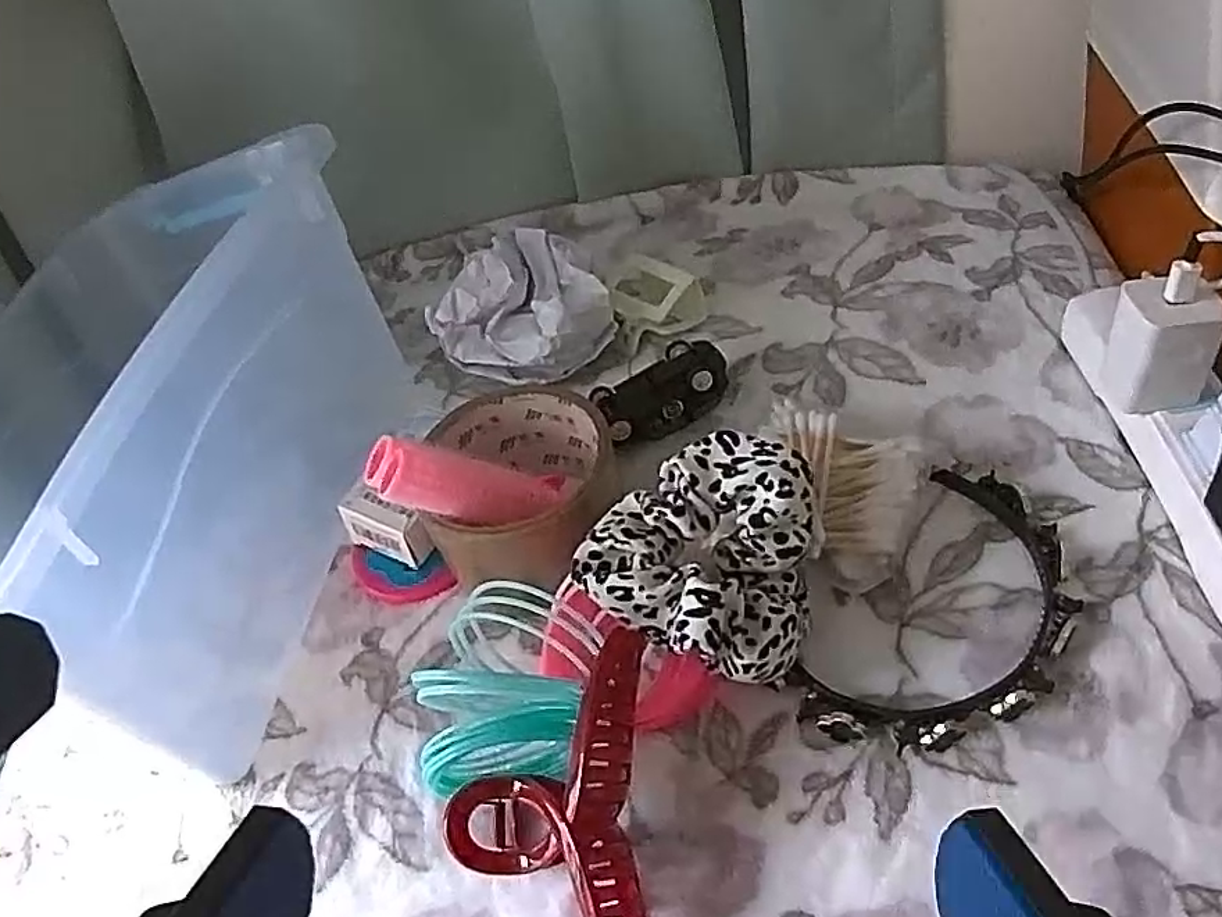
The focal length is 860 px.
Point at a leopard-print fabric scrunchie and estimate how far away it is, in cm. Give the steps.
Position in the image: (697, 564)
Opposite edges: (666, 646), (773, 440)
Apparent size = sqrt((773 - 666)**2 + (646 - 440)**2) = 232 px
True size ~ 7.8 cm
Distance = focal length * true size / apparent size = 860 * 7.8 / 232 = 28.9 cm
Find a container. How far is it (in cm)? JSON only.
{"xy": [134, 470], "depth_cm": 26.8}
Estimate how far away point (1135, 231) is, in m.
0.36
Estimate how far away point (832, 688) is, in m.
0.30
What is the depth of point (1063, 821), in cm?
24.8
